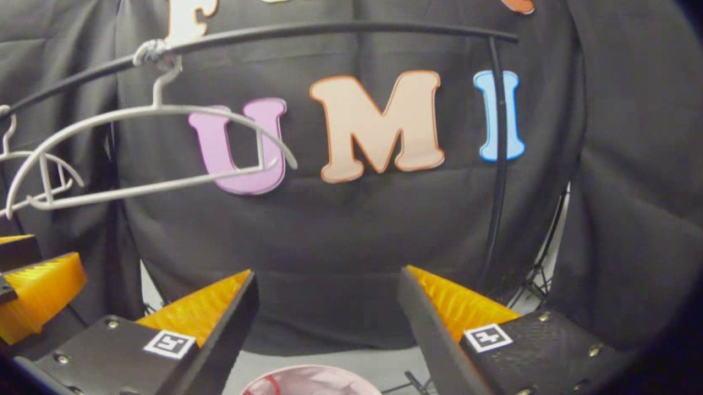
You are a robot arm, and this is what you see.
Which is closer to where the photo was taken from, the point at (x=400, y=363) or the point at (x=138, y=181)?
the point at (x=138, y=181)
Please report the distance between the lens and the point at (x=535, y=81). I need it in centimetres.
62.2 centimeters
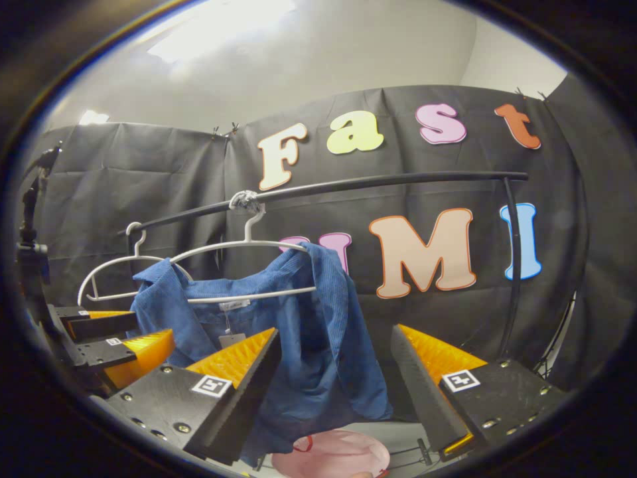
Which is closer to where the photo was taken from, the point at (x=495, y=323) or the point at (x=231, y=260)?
the point at (x=495, y=323)
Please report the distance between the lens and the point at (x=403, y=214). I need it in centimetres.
65.5 centimeters
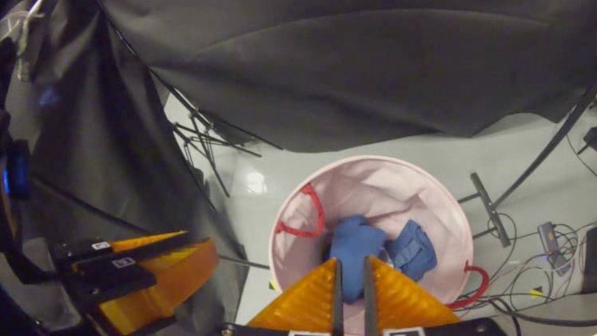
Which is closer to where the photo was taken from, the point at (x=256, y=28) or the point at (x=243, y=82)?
the point at (x=256, y=28)
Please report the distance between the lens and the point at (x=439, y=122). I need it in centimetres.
76.3 centimeters
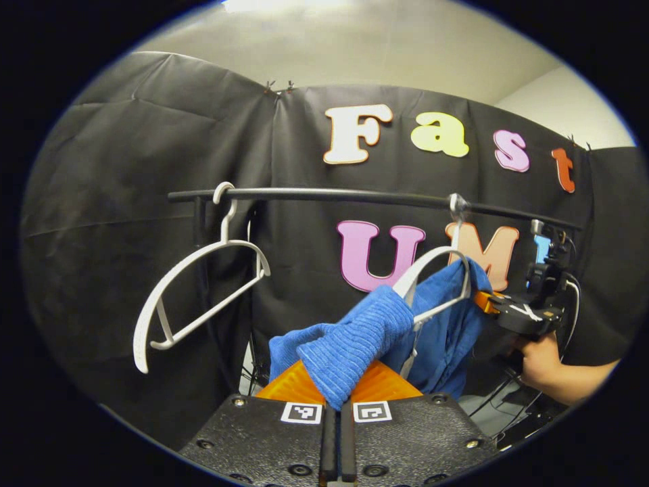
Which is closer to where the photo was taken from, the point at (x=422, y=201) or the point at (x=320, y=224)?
the point at (x=422, y=201)
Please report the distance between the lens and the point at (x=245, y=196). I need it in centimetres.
27.0 centimeters
